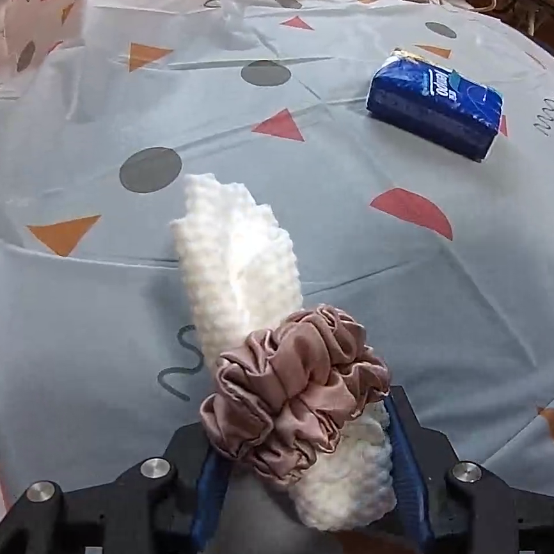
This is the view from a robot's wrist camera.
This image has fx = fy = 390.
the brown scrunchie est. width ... 1.4 inches
